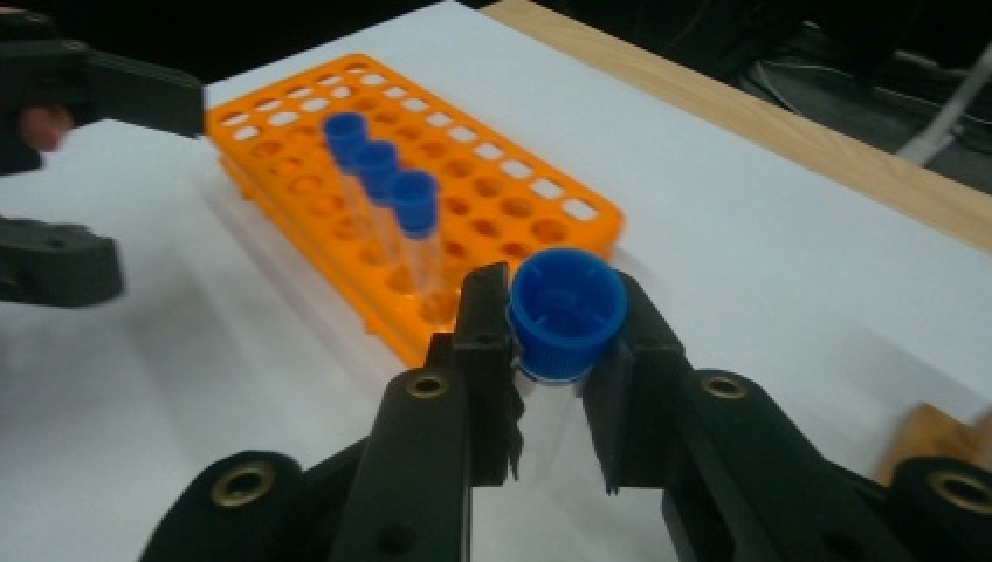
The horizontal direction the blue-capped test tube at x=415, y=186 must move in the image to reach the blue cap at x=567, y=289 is right.
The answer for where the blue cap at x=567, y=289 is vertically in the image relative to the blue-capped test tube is down.
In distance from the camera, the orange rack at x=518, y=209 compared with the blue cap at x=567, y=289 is farther.
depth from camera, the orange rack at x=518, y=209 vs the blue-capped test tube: farther
